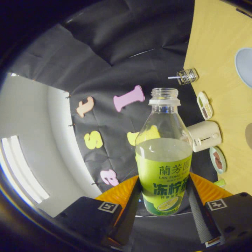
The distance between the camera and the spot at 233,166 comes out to 36.4 cm.
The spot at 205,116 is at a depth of 57.2 cm.
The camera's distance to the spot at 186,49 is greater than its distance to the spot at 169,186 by 52.4 cm.
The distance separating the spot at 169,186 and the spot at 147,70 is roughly 91.9 cm.
